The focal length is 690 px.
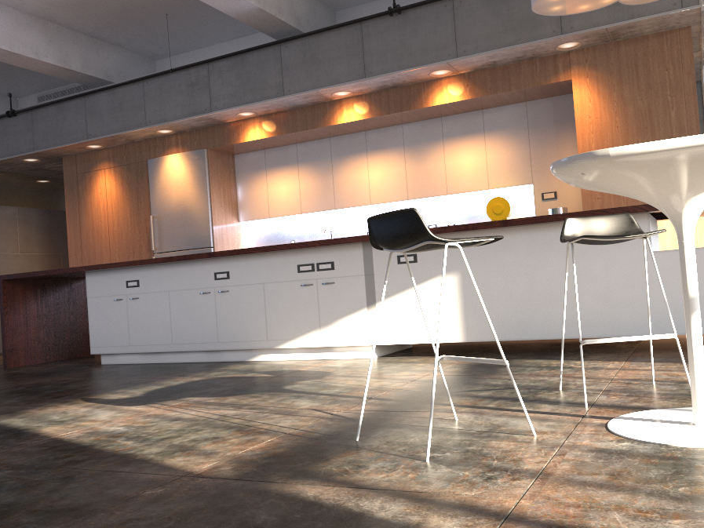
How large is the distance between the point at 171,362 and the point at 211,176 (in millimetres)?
3128

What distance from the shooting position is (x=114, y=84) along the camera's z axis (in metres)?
8.70

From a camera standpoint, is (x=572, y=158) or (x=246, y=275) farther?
(x=246, y=275)

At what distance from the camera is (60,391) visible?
4.83 metres

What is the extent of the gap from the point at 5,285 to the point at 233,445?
18.2 feet

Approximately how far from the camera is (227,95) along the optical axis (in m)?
8.04

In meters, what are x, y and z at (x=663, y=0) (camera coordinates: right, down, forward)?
(2.68, -2.27, 5.94)

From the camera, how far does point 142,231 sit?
9.28 m

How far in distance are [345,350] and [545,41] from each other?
3427 millimetres

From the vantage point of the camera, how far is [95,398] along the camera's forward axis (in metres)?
4.36

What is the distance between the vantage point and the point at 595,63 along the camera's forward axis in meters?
6.65

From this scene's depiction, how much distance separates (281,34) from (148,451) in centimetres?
613

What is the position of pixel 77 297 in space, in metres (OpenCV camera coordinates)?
(-3.15, 0.39, 8.03)

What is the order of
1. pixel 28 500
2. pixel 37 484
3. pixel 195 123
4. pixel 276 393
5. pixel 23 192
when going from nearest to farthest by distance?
1. pixel 28 500
2. pixel 37 484
3. pixel 276 393
4. pixel 195 123
5. pixel 23 192

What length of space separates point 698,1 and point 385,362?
4029 millimetres

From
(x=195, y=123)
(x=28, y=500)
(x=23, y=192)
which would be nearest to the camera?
(x=28, y=500)

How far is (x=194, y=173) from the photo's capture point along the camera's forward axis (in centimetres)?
881

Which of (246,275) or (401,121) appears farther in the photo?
(401,121)

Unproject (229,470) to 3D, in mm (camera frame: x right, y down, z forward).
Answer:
(-403, 681, 2297)

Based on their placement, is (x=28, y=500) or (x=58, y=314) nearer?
(x=28, y=500)

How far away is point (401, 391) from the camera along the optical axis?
3.70 meters

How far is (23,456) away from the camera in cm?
278

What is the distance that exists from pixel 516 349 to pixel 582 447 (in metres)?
3.12
